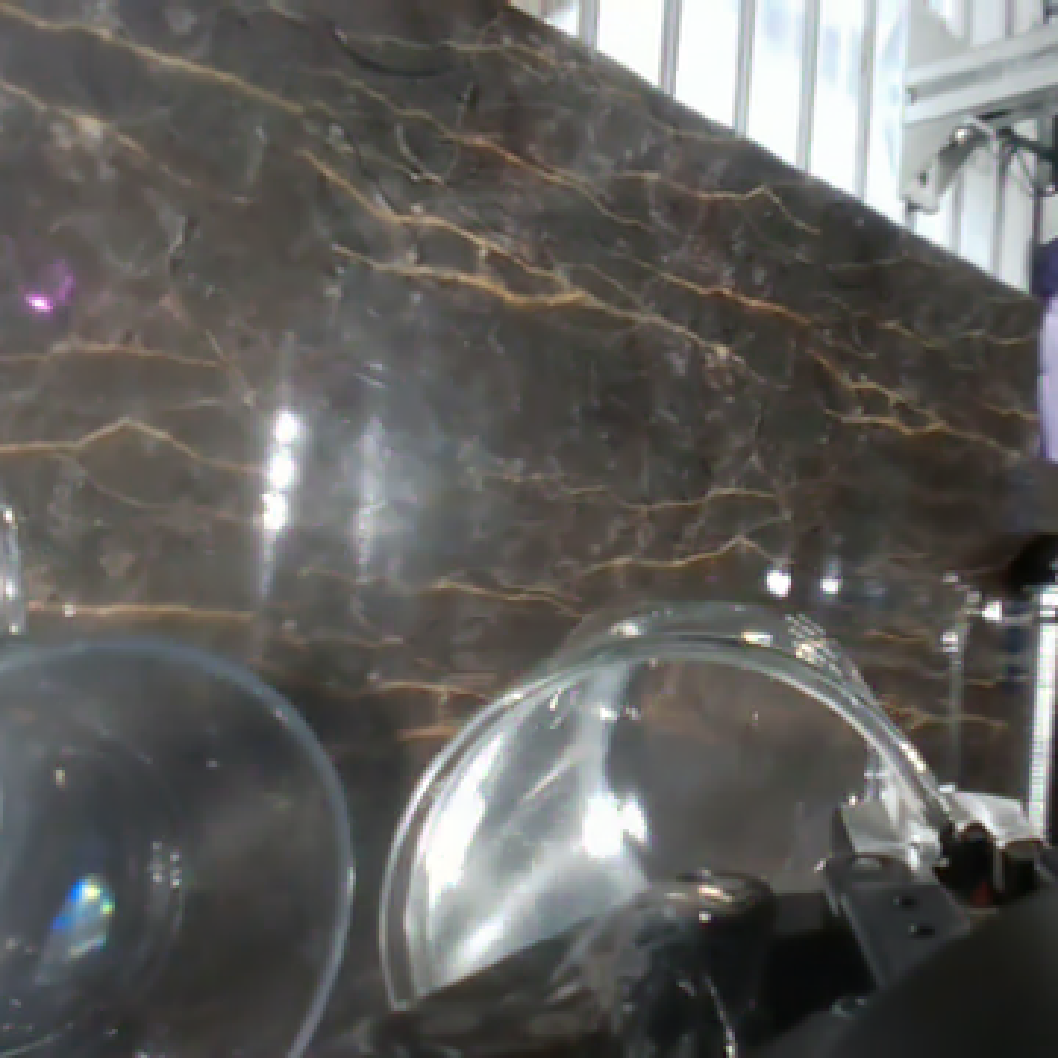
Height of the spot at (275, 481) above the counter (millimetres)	0
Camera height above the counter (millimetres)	335
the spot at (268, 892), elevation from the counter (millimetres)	107
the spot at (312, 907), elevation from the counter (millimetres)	128
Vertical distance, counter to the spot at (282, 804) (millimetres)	118
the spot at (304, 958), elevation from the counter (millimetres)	127
